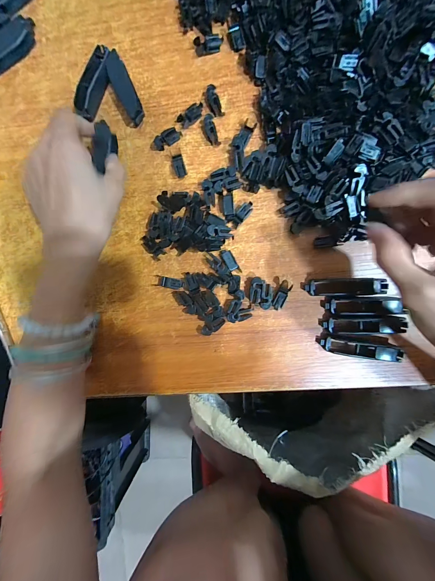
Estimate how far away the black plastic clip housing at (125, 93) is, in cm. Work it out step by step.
Endpoints: (108, 53), (140, 125)
Real span ≈ 8.1 cm
Span in pixels = sqrt((140 - 108)^2 + (125 - 53)^2) = 79 px
Focal length ≈ 250 px
Depth = focal length * real span / span in pixels = 250 * 8.1 / 79 = 25.6 cm
